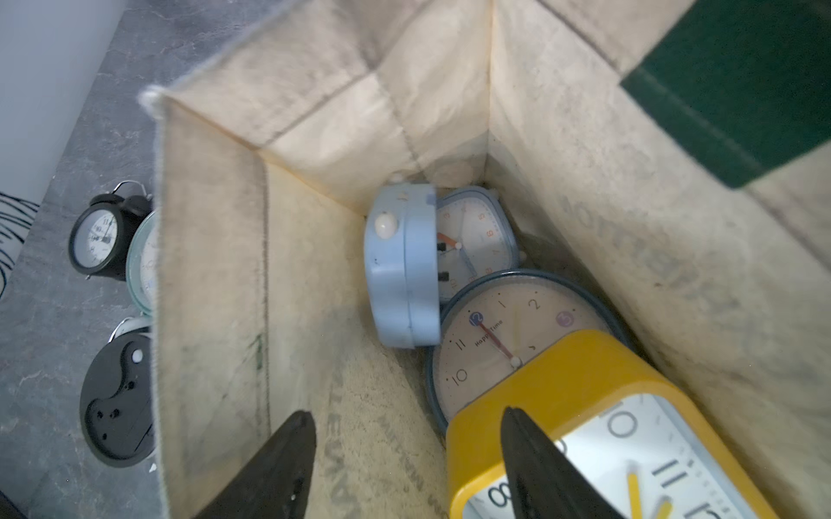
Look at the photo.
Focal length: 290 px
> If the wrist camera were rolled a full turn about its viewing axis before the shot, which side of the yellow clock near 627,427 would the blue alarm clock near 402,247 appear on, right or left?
Left.
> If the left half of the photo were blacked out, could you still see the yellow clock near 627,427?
Yes.
